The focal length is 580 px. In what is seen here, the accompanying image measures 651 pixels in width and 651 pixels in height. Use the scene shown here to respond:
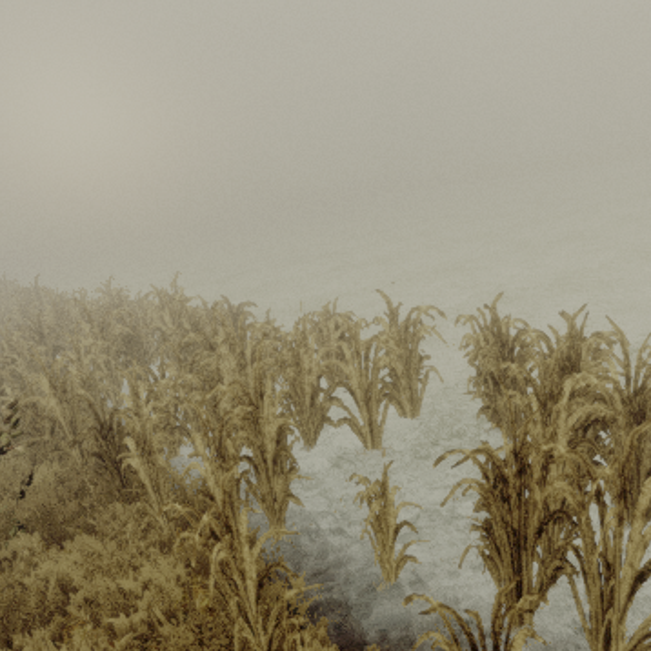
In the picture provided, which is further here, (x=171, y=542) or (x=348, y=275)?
(x=348, y=275)

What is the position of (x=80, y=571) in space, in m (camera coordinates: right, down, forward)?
(-2.16, 2.22, 5.22)

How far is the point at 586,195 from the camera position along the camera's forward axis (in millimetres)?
34524

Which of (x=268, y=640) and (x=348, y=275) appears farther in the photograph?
(x=348, y=275)

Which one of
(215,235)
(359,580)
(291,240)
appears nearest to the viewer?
(359,580)

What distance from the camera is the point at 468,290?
16.0 m

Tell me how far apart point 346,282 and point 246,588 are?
17.0m

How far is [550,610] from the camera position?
14.0 ft

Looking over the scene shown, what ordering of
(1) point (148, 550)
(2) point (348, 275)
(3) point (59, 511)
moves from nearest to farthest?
(1) point (148, 550), (3) point (59, 511), (2) point (348, 275)

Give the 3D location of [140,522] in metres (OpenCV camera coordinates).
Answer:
(-1.82, 1.98, 5.81)

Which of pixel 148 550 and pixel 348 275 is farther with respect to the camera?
pixel 348 275

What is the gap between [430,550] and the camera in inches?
209

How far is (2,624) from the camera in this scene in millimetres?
4762

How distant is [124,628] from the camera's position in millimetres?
4585

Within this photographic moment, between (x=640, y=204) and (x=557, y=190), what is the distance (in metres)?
17.5

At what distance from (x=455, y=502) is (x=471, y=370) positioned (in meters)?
4.26
